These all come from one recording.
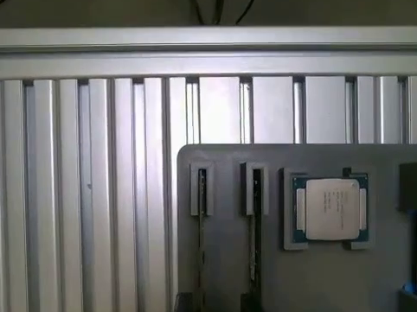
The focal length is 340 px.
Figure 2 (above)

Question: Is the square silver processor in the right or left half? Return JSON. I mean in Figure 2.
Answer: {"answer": "right"}

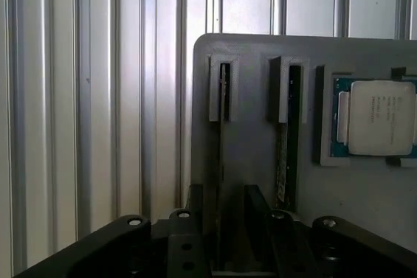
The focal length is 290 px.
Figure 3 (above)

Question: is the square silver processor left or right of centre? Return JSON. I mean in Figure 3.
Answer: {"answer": "right"}

